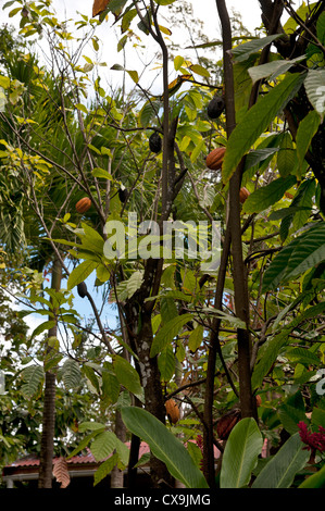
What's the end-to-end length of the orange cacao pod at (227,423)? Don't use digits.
seventeen centimetres
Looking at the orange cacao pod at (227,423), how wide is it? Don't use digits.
eight centimetres
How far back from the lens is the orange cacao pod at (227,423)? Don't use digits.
three hundred eighty centimetres
